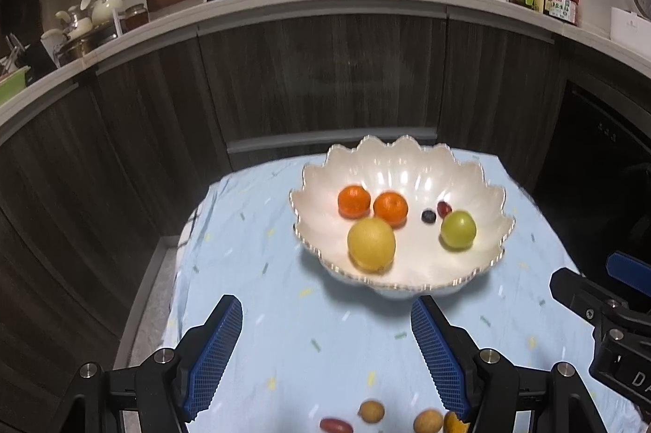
> Quick check: is the yellow lemon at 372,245 more than 10 centimeters wide?
A) No B) Yes
A) No
> If you use the pale blue cloth at 276,390 as a reference, is the green fruit at 458,226 on the left or the right in the photo?
A) right B) left
A) right
> What displacement of the pale blue cloth at 276,390, in camera-frame left/right, up/down and forward/back, would make it coincide with the yellow lemon at 372,245?
A) right by 10 centimeters, then down by 14 centimeters, then forward by 7 centimeters B) left by 10 centimeters, then down by 14 centimeters, then forward by 7 centimeters C) right by 10 centimeters, then up by 14 centimeters, then forward by 7 centimeters D) left by 10 centimeters, then up by 14 centimeters, then forward by 7 centimeters
C) right by 10 centimeters, then up by 14 centimeters, then forward by 7 centimeters
> Seen from the wrist camera, is moving the scalloped white bowl at 424,174 toward the pale blue cloth at 276,390 a move to the right or to the left?
A) right B) left
B) left
> Using the pale blue cloth at 276,390 as the baseline, is the scalloped white bowl at 424,174 closer to the camera or farther from it?
A) farther B) closer
A) farther
> Considering only the vertical axis of the image, is the pale blue cloth at 276,390 down or up from the scalloped white bowl at 424,174?
A) down B) up
A) down
> Tell me if the pale blue cloth at 276,390 is up or down from the green fruit at 458,226 in this photo.
A) up B) down
B) down
